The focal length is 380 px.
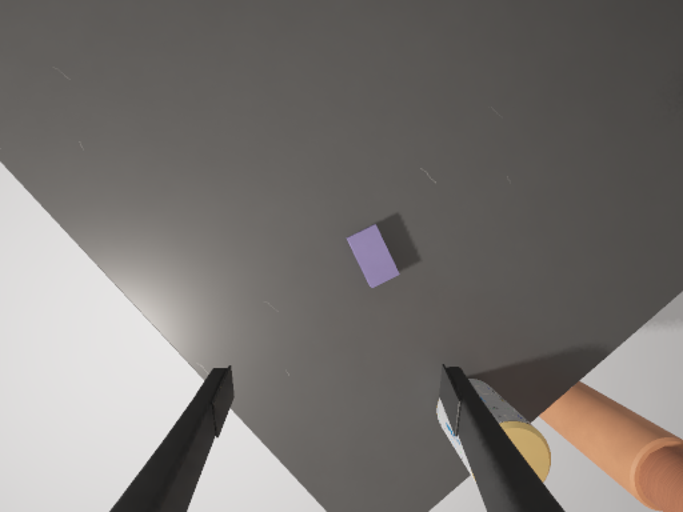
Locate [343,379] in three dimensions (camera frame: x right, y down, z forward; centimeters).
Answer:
(0.2, 14.3, 43.7)

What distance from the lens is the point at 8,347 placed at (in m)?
1.12

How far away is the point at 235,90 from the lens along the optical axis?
414 mm

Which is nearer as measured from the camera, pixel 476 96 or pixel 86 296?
pixel 476 96

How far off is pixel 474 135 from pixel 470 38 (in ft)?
0.35

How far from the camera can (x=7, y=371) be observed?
1120mm

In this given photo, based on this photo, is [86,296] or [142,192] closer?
[142,192]

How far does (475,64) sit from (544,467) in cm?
41.4

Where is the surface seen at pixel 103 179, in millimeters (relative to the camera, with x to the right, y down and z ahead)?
(-260, -84, 413)

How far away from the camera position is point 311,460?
44.1 cm

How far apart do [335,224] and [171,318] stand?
21.2 centimetres

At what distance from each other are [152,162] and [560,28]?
48.0cm

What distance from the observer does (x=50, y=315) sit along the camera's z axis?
111.7cm

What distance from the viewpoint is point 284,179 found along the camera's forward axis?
0.42m

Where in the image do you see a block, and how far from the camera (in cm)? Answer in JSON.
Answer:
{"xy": [372, 255], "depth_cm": 40.3}

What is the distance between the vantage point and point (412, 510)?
1.475 feet

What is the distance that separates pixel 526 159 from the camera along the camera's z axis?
17.05 inches
